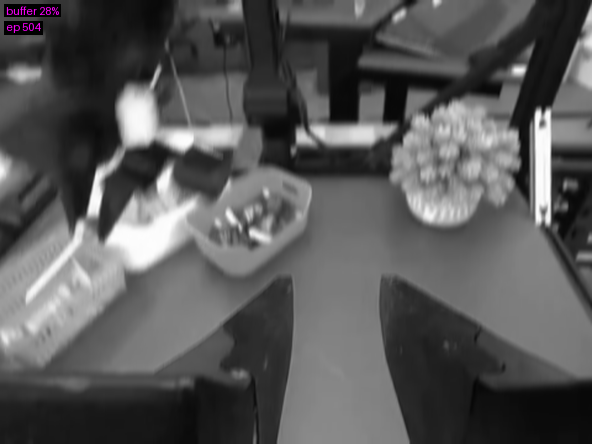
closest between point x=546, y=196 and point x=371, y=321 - Point x=371, y=321.
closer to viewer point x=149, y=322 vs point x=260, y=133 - Point x=149, y=322.
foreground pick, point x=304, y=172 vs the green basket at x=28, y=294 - The green basket at x=28, y=294.
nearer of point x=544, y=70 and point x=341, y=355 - Point x=341, y=355.
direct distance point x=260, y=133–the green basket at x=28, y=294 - 38.4 cm.
